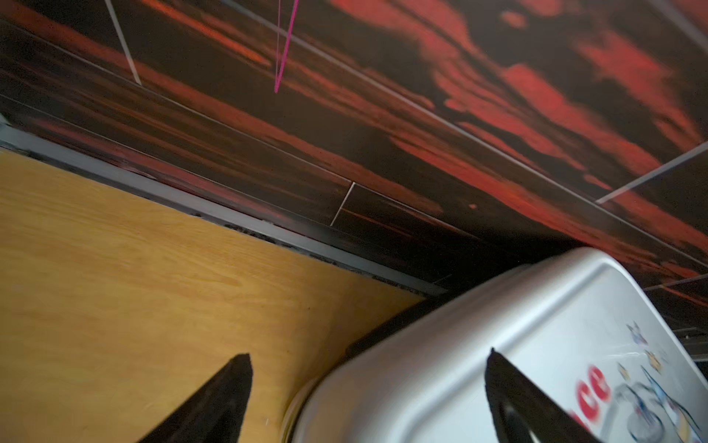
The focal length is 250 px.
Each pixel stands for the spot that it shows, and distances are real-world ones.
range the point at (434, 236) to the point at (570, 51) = 22.8 cm
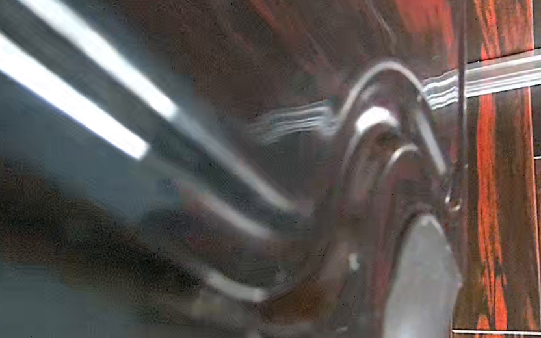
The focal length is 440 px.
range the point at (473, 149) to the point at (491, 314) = 22.4 cm
